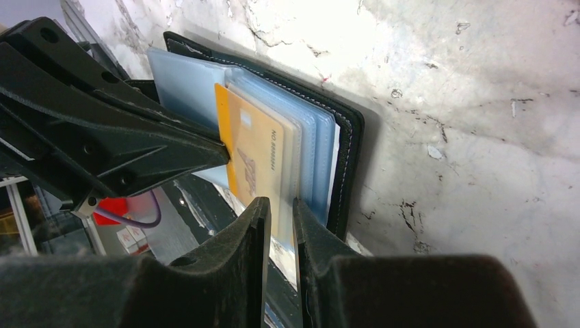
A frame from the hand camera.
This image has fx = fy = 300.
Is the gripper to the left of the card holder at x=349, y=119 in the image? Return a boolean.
True
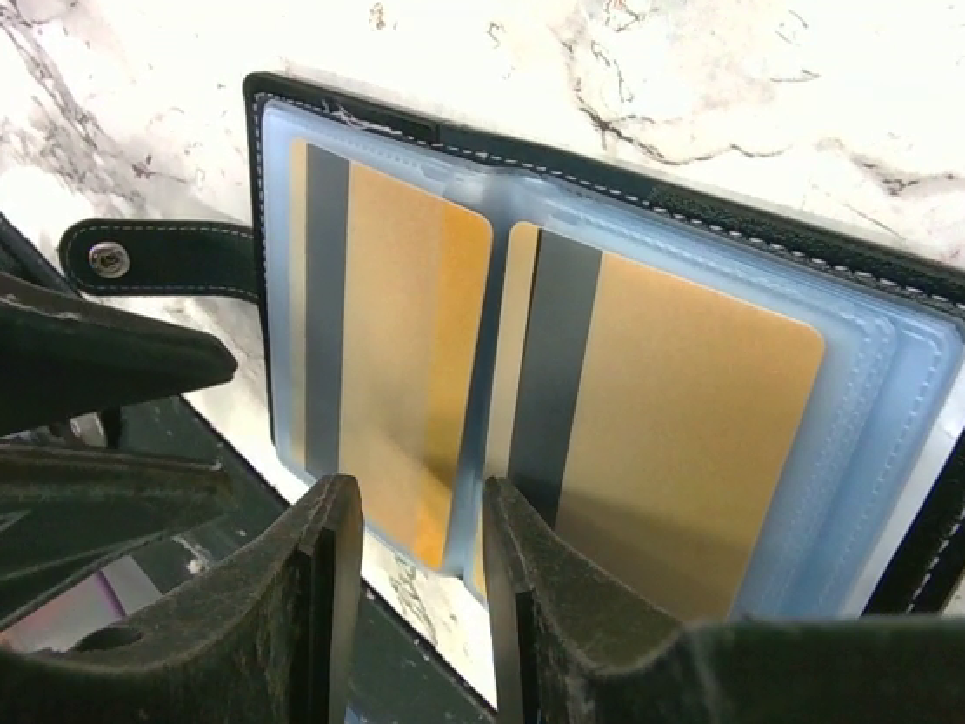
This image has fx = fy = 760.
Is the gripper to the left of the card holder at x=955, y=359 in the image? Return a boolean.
True
